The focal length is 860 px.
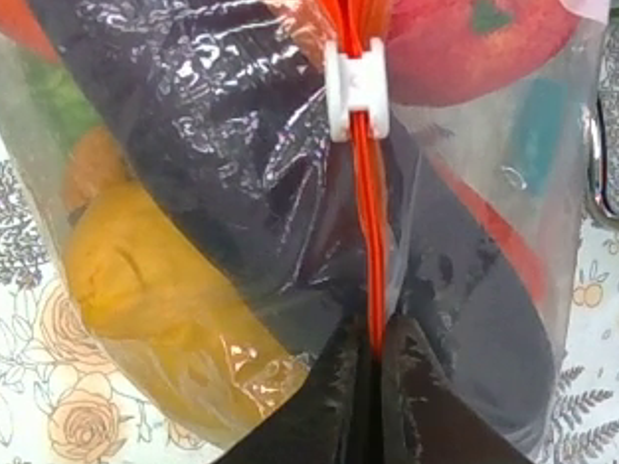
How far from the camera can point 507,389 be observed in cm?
15.5

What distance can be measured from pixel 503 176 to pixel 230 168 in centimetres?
4.8

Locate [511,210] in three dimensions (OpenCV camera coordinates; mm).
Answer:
(36, -4, 151)

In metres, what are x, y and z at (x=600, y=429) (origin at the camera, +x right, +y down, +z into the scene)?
(0.139, 0.094, 0.398)

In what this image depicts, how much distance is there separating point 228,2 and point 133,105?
22 millimetres

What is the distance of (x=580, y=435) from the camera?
396mm

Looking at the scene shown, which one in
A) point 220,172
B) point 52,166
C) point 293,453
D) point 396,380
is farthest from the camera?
point 52,166

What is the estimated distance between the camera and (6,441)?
1.085 ft

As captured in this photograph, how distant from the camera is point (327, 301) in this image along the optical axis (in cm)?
13.6

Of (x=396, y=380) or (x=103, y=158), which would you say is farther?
(x=103, y=158)

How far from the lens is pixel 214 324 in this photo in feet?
0.507

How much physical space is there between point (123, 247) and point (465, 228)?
0.062 m

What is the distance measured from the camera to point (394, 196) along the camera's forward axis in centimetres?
13.4

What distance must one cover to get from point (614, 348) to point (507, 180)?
0.924 ft

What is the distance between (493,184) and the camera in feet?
0.482

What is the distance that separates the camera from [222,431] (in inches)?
6.66

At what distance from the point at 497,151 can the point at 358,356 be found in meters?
0.048

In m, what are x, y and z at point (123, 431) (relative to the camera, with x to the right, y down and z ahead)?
(-0.072, 0.078, 0.342)

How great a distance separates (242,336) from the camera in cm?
15.3

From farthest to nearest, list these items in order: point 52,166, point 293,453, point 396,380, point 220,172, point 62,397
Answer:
1. point 62,397
2. point 52,166
3. point 220,172
4. point 396,380
5. point 293,453

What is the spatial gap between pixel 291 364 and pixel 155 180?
0.039 m

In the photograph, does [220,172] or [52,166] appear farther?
[52,166]

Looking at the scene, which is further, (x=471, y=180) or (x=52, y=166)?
(x=52, y=166)
